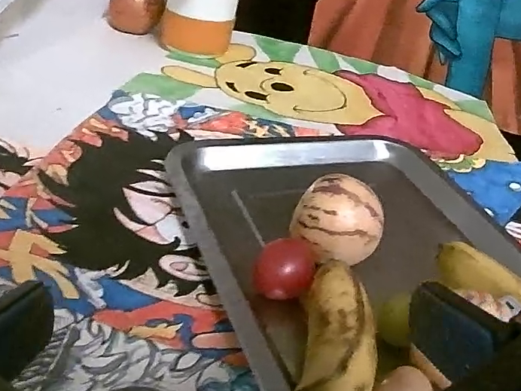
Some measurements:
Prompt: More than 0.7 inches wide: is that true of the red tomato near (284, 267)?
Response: yes

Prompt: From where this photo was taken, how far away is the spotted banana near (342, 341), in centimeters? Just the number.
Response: 21.6

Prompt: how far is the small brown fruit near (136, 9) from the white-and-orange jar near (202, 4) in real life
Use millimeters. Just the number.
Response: 90

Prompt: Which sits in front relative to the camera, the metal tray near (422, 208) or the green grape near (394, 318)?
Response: green grape

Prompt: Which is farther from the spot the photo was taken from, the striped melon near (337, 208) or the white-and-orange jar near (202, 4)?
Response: white-and-orange jar

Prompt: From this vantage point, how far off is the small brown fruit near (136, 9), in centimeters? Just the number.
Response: 62.0

